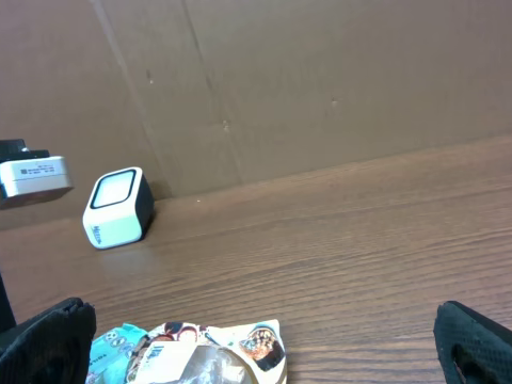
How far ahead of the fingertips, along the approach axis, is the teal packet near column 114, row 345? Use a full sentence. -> Depth-wise, along the approach, the teal packet near column 114, row 345 lies in front of the fingers by 0.165 m.
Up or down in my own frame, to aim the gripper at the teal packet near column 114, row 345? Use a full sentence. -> To aim directly at the teal packet near column 114, row 345, the end effector must shift, in its own frame, down.
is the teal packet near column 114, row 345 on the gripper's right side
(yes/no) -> no
